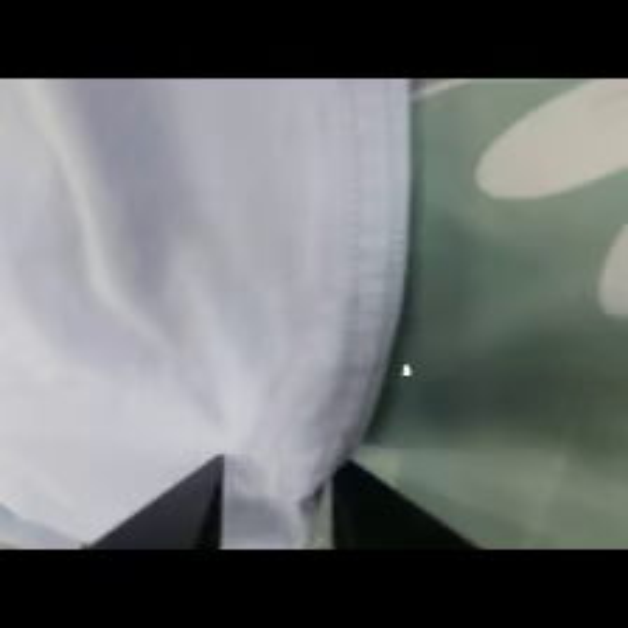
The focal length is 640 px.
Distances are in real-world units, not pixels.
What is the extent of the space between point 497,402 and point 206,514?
7.5 centimetres

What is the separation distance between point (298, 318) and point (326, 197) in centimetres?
2.7

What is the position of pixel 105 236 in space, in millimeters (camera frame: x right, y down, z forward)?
(-38, -26, 147)

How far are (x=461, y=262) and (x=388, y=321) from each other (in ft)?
0.060

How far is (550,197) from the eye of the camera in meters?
0.091

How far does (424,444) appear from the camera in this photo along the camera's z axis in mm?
137

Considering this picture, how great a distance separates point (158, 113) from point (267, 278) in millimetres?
37

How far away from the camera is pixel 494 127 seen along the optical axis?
0.293 ft

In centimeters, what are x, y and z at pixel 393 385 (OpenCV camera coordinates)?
(2.5, 0.7, 13.2)

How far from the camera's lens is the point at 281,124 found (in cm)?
10.8

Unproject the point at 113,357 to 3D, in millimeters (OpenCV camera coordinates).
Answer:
(-43, 2, 173)

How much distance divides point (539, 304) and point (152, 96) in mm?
77

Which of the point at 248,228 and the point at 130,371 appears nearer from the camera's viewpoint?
the point at 248,228

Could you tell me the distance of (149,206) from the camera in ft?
0.444

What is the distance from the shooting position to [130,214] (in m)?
0.140

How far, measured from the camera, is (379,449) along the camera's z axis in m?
0.146

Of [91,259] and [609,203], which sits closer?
[609,203]

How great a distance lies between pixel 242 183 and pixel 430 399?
56mm

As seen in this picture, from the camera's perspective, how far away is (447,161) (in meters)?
0.098

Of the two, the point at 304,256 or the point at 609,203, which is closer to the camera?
the point at 609,203

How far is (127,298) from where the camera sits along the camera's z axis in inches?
6.15

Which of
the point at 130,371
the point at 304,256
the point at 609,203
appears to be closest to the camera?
the point at 609,203

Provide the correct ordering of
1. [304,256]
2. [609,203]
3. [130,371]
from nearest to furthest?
[609,203], [304,256], [130,371]
